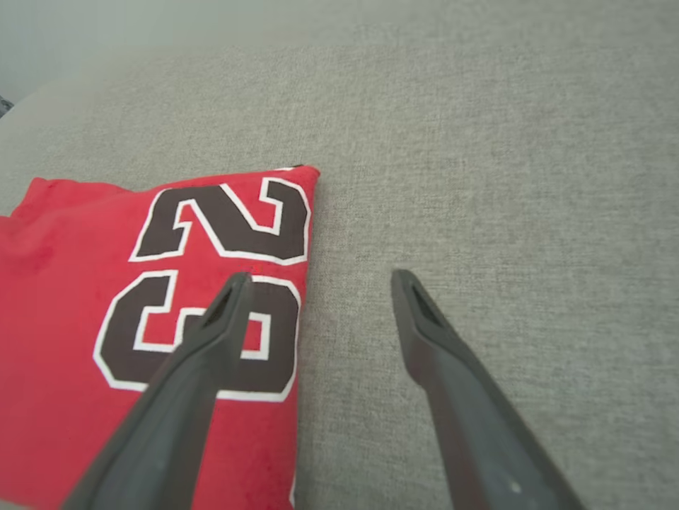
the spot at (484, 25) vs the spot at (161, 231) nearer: the spot at (161, 231)
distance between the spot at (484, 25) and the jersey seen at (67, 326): 271 millimeters
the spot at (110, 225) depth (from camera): 153 millimeters
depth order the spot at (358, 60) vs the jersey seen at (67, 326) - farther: the spot at (358, 60)
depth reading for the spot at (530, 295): 129 millimeters
